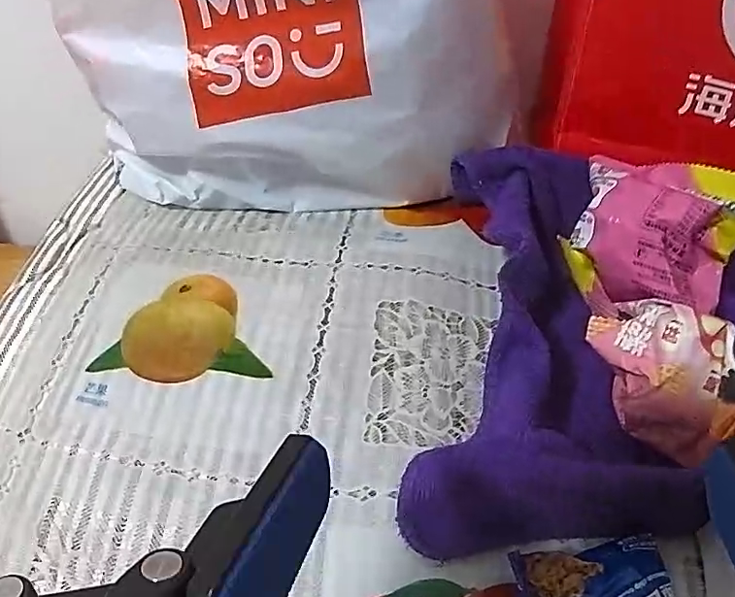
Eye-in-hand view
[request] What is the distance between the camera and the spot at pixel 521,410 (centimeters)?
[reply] 19.7 cm.
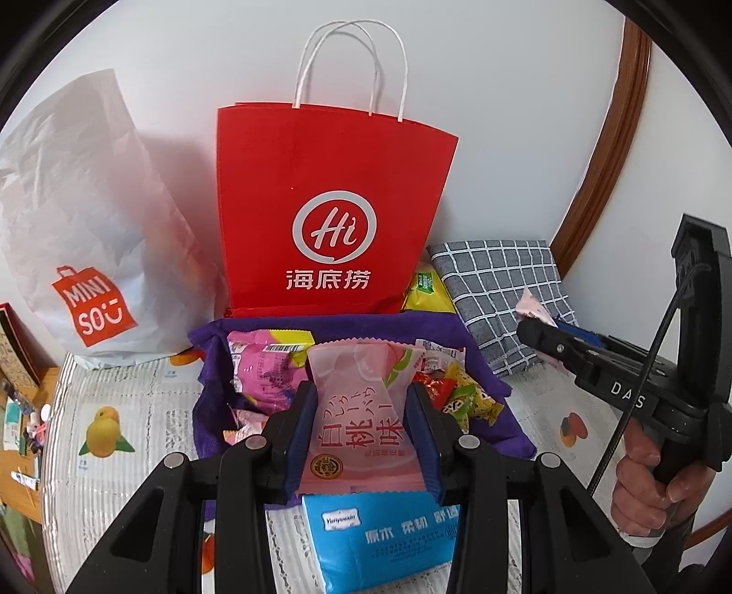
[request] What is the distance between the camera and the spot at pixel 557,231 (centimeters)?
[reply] 53.8 cm.
